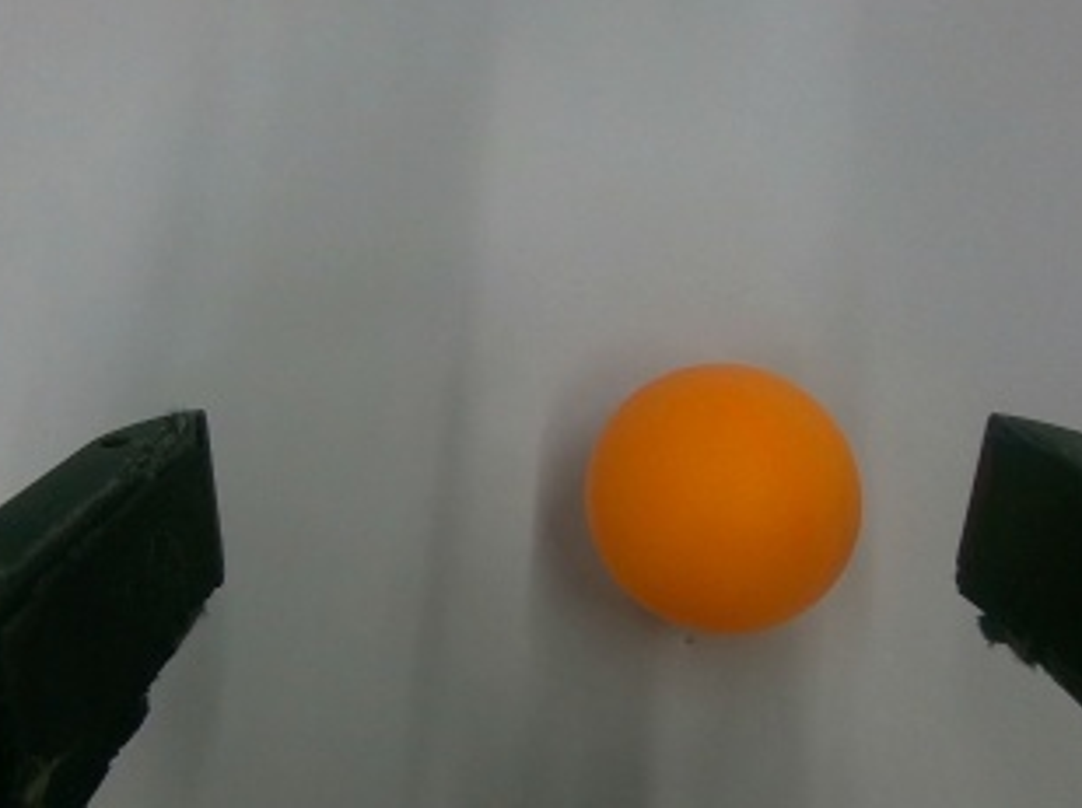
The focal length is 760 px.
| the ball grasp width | 3.9cm |
